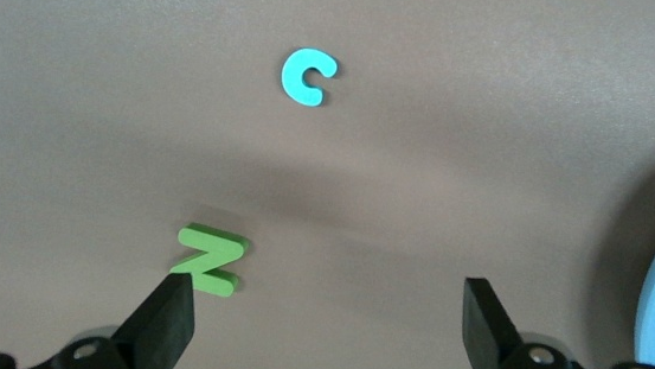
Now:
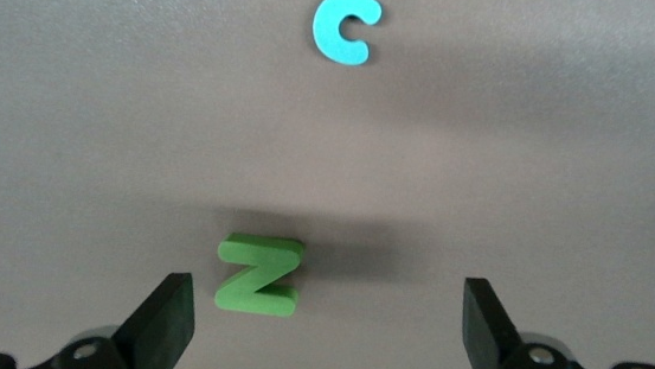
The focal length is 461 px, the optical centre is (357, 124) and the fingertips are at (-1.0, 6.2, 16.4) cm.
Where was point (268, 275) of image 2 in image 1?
[216, 261]
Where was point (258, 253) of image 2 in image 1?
[211, 241]
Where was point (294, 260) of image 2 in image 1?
[239, 251]
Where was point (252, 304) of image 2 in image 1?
[200, 283]
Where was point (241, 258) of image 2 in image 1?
[196, 243]
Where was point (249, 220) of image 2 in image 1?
[208, 213]
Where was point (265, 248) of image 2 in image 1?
[217, 238]
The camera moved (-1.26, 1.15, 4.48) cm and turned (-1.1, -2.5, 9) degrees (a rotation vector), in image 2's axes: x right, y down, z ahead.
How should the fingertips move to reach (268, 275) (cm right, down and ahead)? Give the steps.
Same point in image 1: (216, 261)
Lens distortion: small
Without the rotation = (216, 261) rotated by (1.1, 2.5, -9) degrees = (260, 268)
Disparity in x = 260 - 268 = -8 px, too small to triangulate
Depth by eye ≈ 17.8 cm
Right of the camera = (x - centre x) × depth / focal length = (268 - 357) × 17.8 / 461 = -3.4 cm
Down from the camera = (y - centre y) × depth / focal length = (275 - 124) × 17.8 / 461 = 5.8 cm
Offset = (right, down, depth) - fingertips = (-3.4, 5.8, 17.8) - (-1.0, 6.2, 16.4) = (-2.4, -0.4, 1.4) cm
Is that point where the fingertips would close? maybe
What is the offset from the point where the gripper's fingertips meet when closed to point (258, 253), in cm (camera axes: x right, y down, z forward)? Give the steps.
Same point in image 1: (211, 241)
Lens distortion: small
Without the rotation = (211, 241) rotated by (1.1, 2.5, -9) degrees = (252, 250)
Disparity in x = 252 - 258 = -6 px, too small to triangulate
Depth by eye ≈ 17.6 cm
Right of the camera = (x - centre x) × depth / focal length = (258 - 357) × 17.6 / 461 = -3.8 cm
Down from the camera = (y - centre y) × depth / focal length = (253 - 124) × 17.6 / 461 = 4.9 cm
Offset = (right, down, depth) - fingertips = (-3.8, 4.9, 17.6) - (-1.0, 6.2, 16.4) = (-2.8, -1.3, 1.2) cm
Is that point where the fingertips would close? maybe
